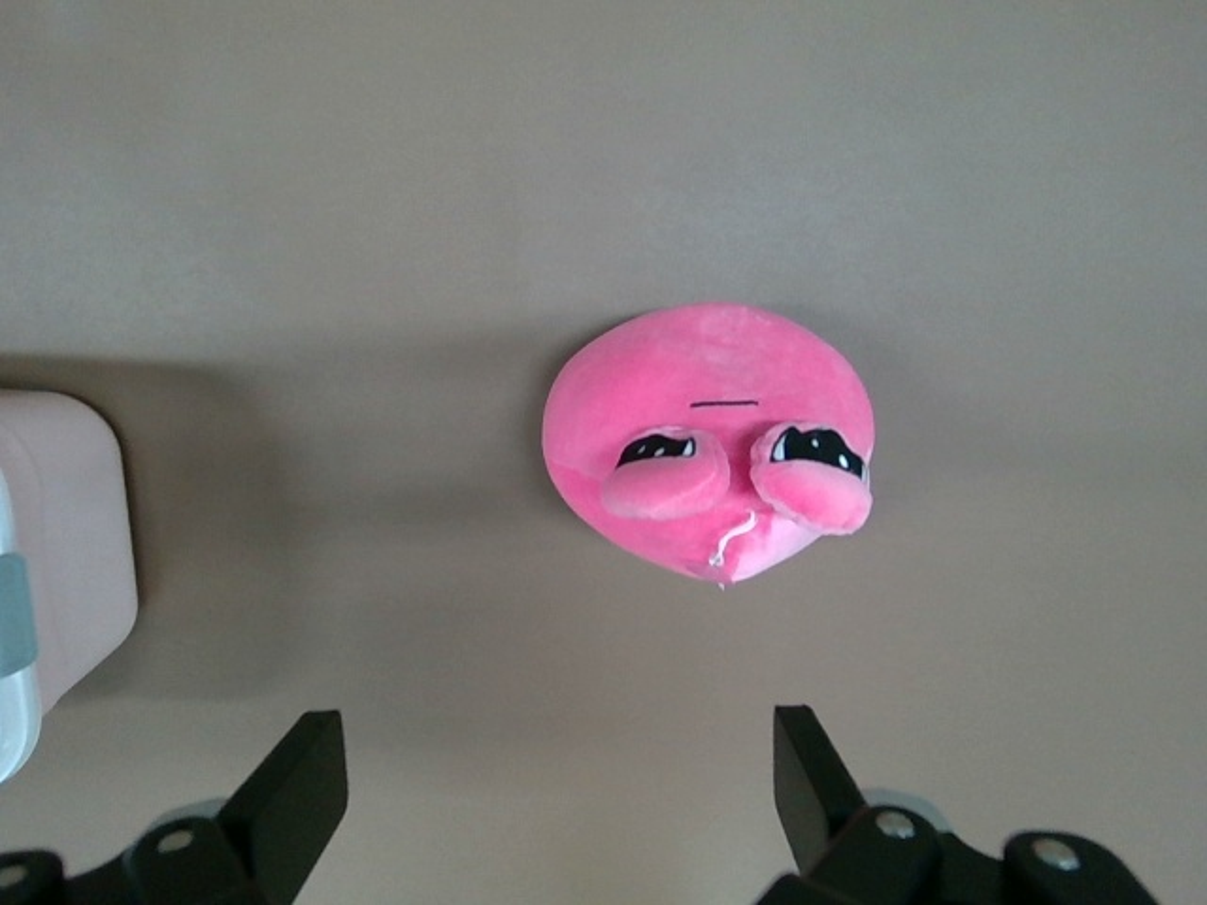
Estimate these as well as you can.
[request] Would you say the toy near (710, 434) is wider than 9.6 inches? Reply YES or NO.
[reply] NO
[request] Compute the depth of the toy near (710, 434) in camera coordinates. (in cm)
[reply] 34.7 centimeters, roughly.
